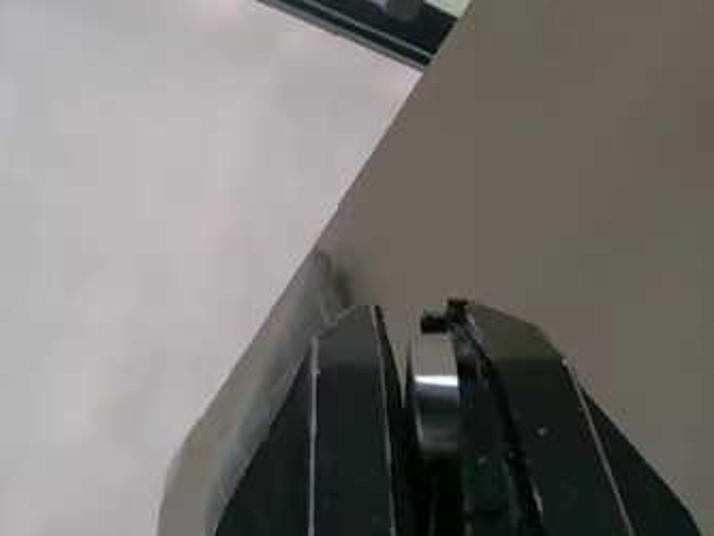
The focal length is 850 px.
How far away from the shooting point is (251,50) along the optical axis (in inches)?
31.24

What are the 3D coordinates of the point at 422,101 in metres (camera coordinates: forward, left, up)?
(0.575, -0.044, 0.113)

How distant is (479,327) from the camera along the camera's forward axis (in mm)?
84

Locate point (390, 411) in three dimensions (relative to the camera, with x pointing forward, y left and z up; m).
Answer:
(0.072, -0.003, -0.012)

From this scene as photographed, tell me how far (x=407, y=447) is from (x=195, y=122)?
0.809 metres

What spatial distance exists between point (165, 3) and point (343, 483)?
2.506 feet

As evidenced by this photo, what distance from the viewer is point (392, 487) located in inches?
2.50

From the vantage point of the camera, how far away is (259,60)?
0.802m

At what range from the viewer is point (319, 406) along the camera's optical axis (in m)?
0.072

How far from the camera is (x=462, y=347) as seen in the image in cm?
8.4

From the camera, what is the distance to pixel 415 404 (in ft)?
0.245

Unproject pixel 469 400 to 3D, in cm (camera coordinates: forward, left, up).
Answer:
(7.5, -1.0, -1.2)

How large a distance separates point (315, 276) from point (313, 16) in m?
0.264

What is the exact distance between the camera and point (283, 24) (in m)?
0.776

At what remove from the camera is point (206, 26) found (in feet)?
2.555

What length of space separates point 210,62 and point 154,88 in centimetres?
6.3
